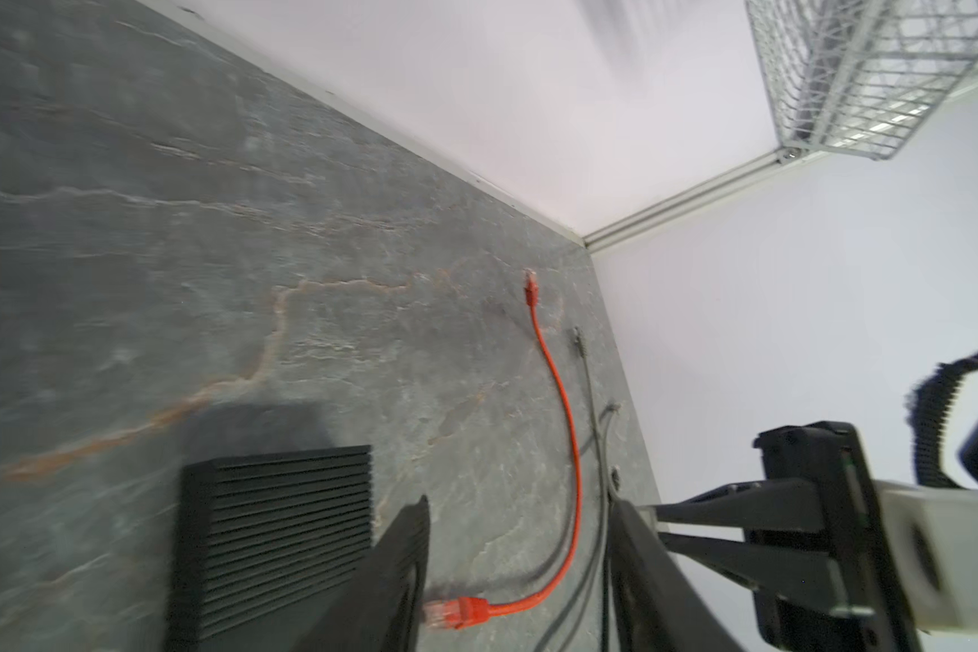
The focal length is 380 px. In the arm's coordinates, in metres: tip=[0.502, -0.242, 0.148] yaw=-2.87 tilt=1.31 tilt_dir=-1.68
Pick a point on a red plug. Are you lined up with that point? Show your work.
Red plug: pixel (461, 613)
Spot straight below the gripper: (283, 560)
Error right in the picture: about 0.124 m
Error up in the picture: about -0.015 m
Picture right, in the arm's axes = (cos(yaw), sin(yaw)) = (cos(-2.87), sin(-2.87)) = (-0.963, -0.268)
Picture up, in the arm's axes = (-sin(yaw), cos(yaw)) = (0.268, -0.963)
Move = error right * picture right + error up * picture up = 0.124 * (-0.963, -0.268) + (-0.015) * (0.268, -0.963) = (-0.123, -0.019) m
Goal = tip + move = (0.502, -0.242) + (-0.123, -0.019) = (0.379, -0.261) m
Distance to move = sqrt((-0.123)^2 + (-0.019)^2) = 0.124 m
Lined up (within 0.02 m)? 0.124 >= 0.02, so no
